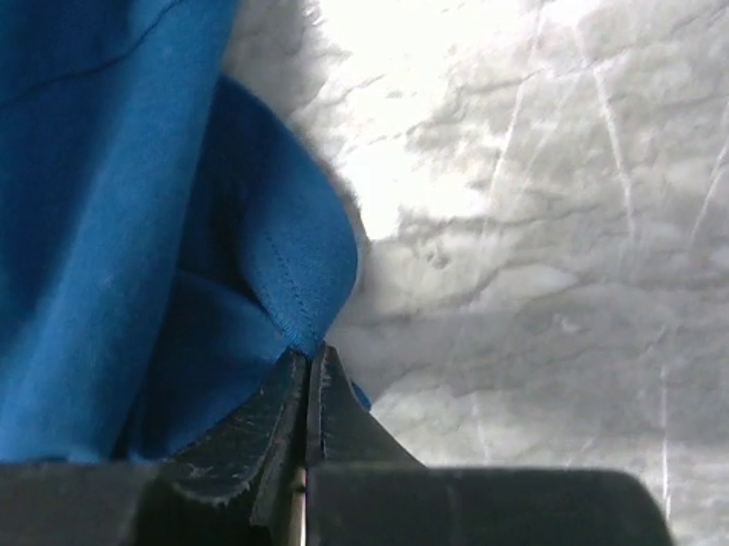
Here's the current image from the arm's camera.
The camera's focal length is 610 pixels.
Tell me which way, left or right, the TCP should go for the blue cloth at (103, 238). left
What is the remaining forward travel for the fingers to reach the blue cloth? 1.3 centimetres
